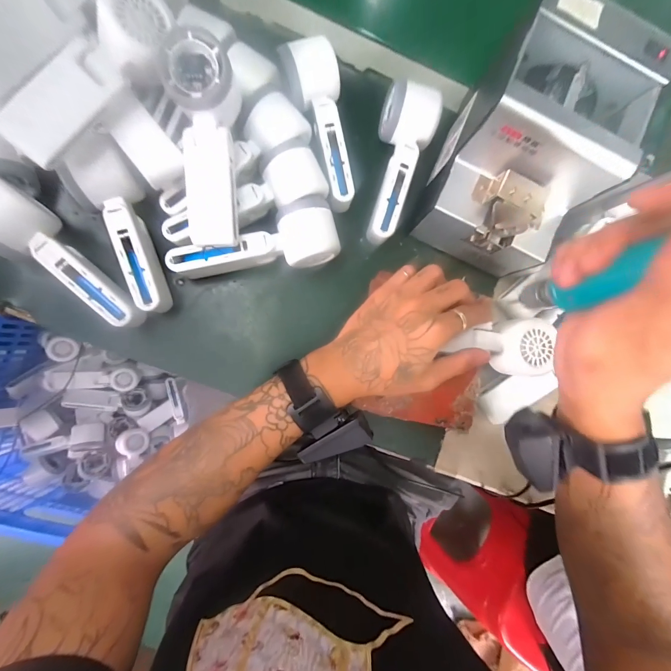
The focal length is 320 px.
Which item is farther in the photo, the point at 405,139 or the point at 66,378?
the point at 66,378

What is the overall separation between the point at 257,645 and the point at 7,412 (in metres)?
0.78

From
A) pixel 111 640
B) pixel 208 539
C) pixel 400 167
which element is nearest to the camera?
pixel 111 640

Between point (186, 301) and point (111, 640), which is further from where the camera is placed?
point (186, 301)

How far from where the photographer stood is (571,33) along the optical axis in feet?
0.81

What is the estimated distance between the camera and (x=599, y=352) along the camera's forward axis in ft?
0.62

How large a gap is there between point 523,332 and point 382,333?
0.471 feet

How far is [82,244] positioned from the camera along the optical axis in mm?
329

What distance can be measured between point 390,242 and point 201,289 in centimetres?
21.9

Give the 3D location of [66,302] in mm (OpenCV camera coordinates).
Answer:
(-267, -33, 319)

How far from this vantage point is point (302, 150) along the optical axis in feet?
1.05

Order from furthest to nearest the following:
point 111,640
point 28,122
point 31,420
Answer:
1. point 31,420
2. point 28,122
3. point 111,640

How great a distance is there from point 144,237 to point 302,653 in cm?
36.8

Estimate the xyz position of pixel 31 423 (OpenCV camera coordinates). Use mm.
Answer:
(-615, 179, 651)

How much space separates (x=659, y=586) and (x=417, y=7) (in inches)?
41.29

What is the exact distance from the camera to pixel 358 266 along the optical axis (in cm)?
37.2

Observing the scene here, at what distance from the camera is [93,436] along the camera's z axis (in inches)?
26.88

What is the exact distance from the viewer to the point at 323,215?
317 millimetres

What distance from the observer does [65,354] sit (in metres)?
0.68

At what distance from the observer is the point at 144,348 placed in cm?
32.8

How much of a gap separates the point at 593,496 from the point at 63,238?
1.703 ft

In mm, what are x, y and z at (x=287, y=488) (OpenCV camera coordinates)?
(-66, 209, 440)
